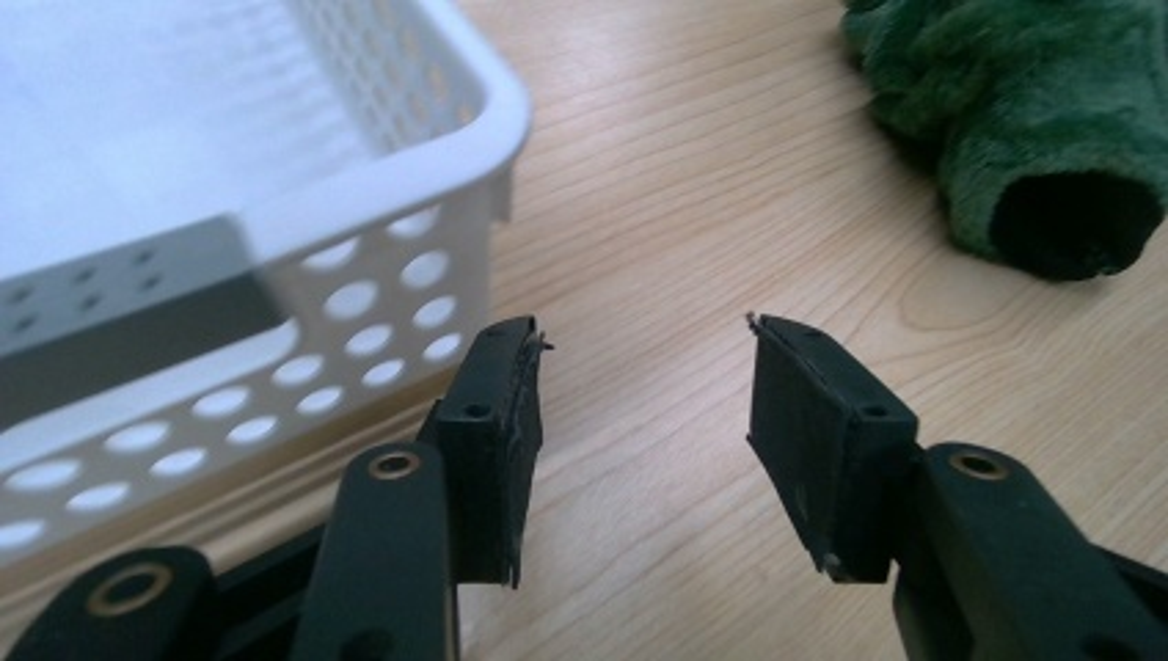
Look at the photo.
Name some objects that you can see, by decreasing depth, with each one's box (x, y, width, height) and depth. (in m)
- white plastic basket: [0, 0, 529, 567]; 0.188 m
- green plush toy: [843, 0, 325, 281]; 0.152 m

